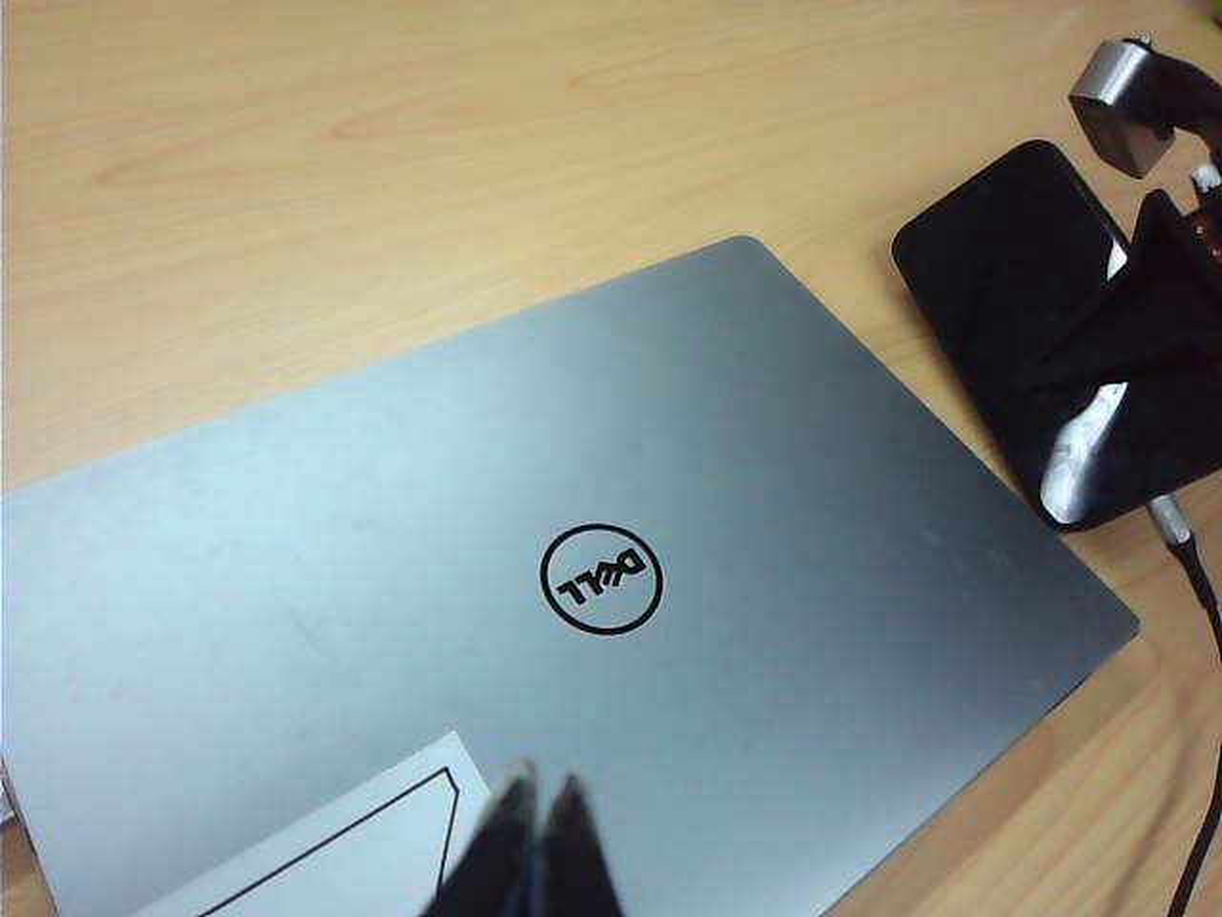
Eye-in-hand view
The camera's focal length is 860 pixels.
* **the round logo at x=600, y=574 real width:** 4 centimetres.
